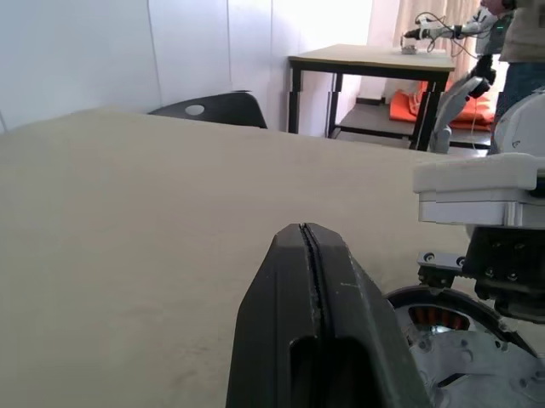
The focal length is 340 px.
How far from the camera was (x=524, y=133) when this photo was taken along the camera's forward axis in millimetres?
147

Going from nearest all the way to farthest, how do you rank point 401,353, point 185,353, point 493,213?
point 401,353
point 493,213
point 185,353

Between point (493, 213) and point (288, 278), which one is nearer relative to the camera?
point (288, 278)

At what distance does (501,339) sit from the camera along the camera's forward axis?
159 mm

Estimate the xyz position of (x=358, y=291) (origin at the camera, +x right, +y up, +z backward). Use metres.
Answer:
(0.017, -0.017, -0.066)

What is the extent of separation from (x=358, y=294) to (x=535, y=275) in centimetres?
12.7

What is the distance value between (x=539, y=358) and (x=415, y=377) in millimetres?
136

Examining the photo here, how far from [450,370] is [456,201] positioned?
79mm

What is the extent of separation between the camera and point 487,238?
15.6 cm

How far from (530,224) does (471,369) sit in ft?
0.24

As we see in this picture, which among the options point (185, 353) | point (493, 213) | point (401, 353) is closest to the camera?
point (401, 353)

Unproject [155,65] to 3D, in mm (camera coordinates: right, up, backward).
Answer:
(-312, 374, -875)

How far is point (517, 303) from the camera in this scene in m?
0.16

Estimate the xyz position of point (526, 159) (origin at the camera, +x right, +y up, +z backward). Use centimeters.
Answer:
(9.1, 1.7, -11.7)

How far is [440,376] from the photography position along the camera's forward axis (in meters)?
0.15

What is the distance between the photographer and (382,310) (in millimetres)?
65

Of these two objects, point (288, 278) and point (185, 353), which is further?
point (185, 353)

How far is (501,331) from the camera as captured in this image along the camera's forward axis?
0.16 meters

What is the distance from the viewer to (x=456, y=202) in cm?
14.2

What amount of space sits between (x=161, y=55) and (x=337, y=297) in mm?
973

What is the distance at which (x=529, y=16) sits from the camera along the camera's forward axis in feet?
3.29

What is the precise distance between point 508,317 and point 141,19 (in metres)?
0.94
